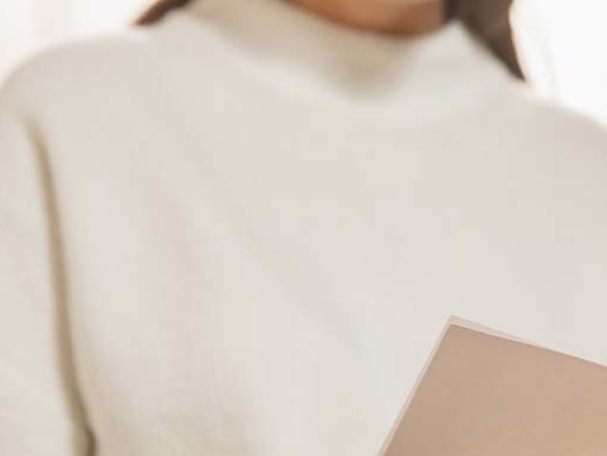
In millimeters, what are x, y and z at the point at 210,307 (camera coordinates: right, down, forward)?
(-65, 55, 1084)

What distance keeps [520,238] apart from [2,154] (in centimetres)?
40

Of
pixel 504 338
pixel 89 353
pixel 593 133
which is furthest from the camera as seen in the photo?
pixel 593 133

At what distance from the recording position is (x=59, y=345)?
1094 mm

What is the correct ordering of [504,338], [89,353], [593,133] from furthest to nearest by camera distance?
[593,133] > [89,353] > [504,338]

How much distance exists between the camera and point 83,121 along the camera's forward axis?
113cm

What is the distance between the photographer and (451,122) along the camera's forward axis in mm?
1232

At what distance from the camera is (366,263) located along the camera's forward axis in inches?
44.7

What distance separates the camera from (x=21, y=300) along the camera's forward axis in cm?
108

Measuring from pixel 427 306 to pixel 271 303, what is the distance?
12cm

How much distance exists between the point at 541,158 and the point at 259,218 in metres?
0.26

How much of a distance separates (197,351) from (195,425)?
51 millimetres

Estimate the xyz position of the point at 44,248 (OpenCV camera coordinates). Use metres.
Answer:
(-0.18, 0.01, 1.10)

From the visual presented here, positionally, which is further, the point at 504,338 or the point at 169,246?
the point at 169,246

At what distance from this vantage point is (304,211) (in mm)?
1141

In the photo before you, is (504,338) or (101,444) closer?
(504,338)

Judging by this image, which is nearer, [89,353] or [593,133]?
[89,353]

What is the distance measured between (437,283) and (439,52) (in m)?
0.20

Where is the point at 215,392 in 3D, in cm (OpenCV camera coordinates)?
(-6, 11, 107)

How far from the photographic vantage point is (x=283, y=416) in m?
1.07

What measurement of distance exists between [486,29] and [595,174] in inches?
6.0

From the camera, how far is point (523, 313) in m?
1.17

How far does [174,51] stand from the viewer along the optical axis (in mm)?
1198
